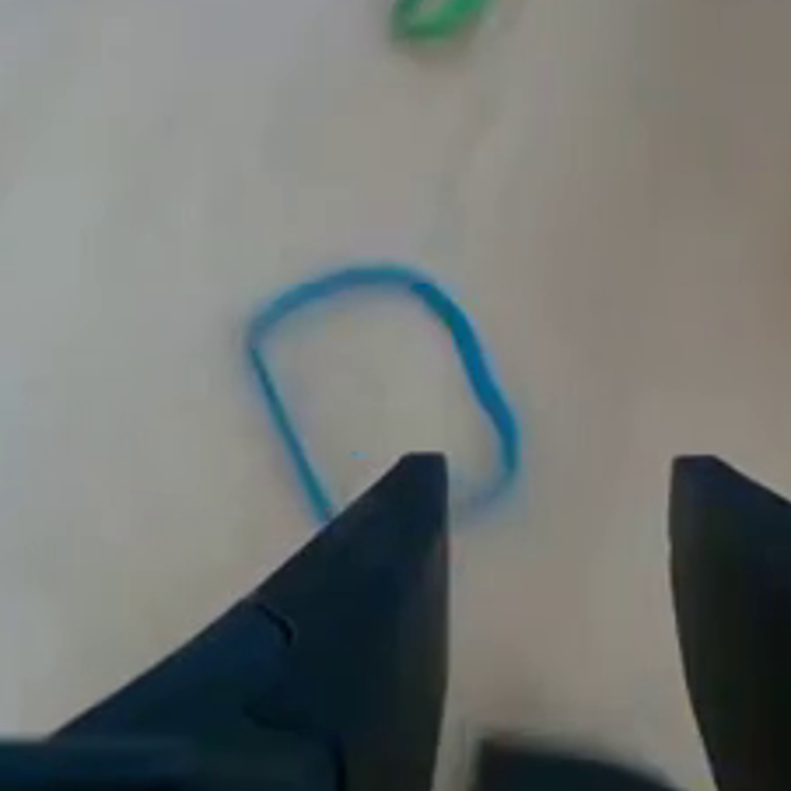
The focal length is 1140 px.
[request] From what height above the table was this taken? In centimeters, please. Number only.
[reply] 23.5
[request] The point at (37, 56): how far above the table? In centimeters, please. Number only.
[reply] 0.0
